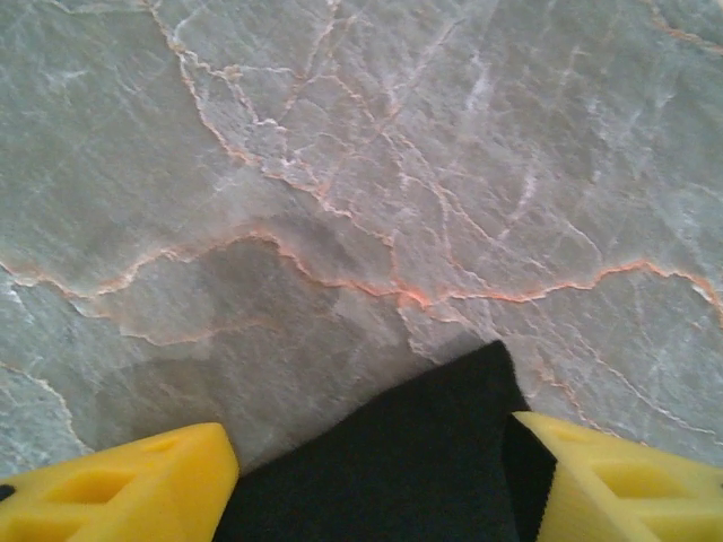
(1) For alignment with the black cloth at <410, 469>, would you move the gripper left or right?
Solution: right
